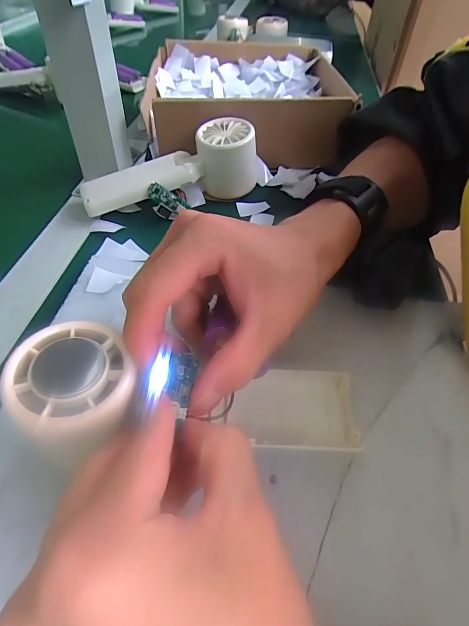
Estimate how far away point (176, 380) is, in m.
0.17
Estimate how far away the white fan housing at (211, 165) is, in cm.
34.2
